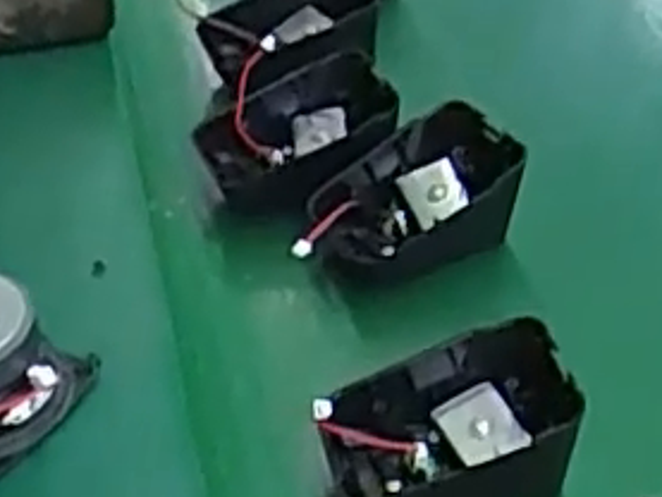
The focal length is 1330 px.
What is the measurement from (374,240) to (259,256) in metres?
0.041

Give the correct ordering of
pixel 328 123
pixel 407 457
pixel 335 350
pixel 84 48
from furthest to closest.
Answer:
pixel 84 48 → pixel 328 123 → pixel 335 350 → pixel 407 457

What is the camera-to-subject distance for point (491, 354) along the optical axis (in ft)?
1.233

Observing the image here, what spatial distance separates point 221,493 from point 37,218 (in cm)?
13.8

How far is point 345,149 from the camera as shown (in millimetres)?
456

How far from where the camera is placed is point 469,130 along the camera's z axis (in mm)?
458

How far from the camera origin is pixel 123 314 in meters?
0.428

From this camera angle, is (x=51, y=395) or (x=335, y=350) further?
(x=335, y=350)

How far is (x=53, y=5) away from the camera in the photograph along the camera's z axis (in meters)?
0.541

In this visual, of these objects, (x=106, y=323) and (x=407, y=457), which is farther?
(x=106, y=323)

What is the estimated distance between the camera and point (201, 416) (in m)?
0.396

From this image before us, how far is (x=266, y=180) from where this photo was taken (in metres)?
0.467

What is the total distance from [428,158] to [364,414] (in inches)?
4.74

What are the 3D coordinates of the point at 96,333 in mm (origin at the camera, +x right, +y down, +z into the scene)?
(-72, 26, 420)

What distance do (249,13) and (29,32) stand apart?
0.088 metres

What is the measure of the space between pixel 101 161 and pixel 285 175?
0.072 metres

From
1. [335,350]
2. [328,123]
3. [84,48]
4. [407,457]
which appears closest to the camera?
[407,457]

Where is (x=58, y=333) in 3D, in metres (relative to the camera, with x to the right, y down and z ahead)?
(-0.083, 0.026, 0.417)

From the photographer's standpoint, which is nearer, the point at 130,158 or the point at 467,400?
the point at 467,400

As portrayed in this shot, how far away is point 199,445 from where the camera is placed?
390 millimetres

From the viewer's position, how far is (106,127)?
0.510m

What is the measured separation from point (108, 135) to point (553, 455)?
230 millimetres

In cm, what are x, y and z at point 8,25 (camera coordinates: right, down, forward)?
(-12.8, -8.9, 54.4)
